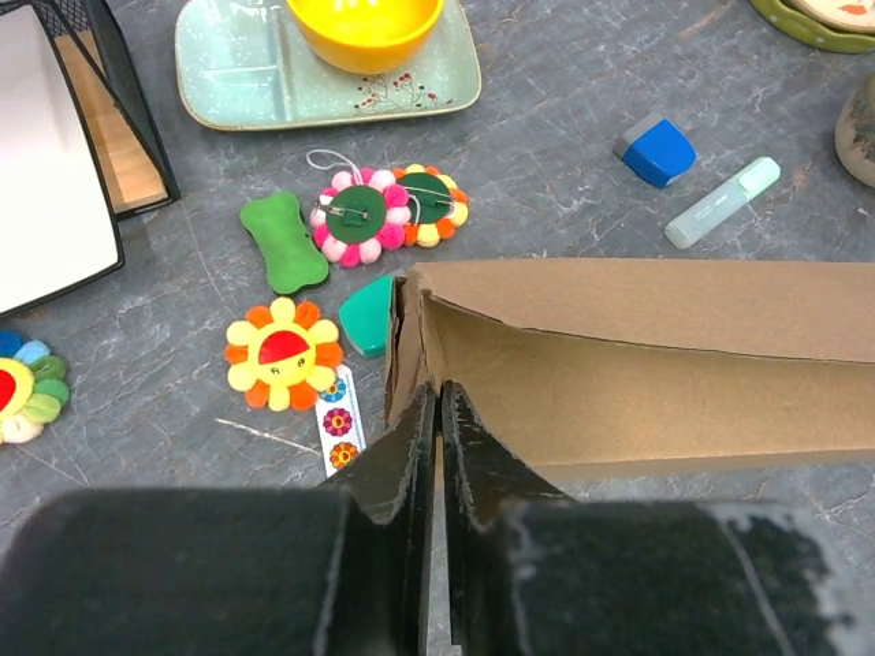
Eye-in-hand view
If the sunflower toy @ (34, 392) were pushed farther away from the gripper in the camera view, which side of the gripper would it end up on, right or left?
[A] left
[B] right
A
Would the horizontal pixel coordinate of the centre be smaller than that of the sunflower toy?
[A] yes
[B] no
B
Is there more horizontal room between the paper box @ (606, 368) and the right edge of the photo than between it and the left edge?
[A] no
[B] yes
A
